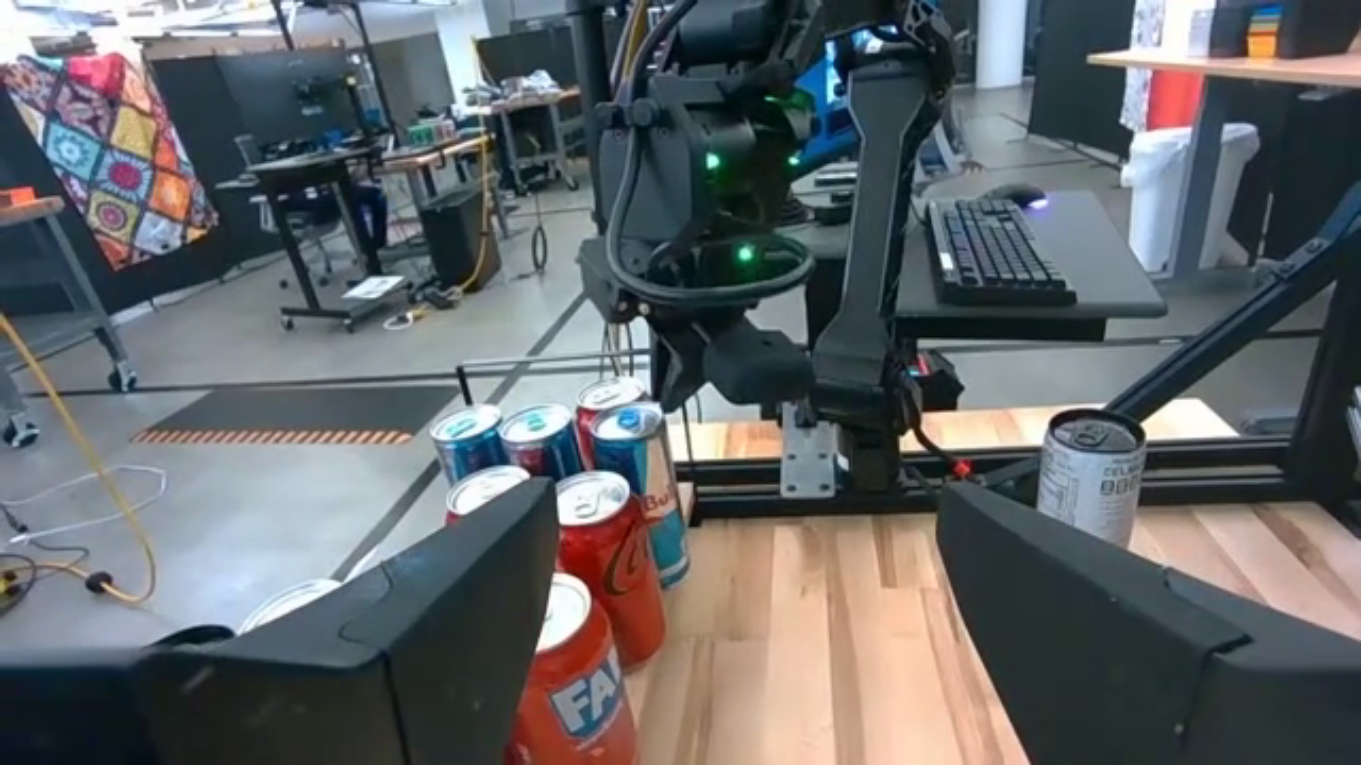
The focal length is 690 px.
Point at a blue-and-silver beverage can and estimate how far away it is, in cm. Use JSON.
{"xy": [464, 436], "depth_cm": 49.1}
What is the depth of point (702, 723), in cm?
46.0
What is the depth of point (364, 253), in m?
4.38
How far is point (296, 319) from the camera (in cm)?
433.2
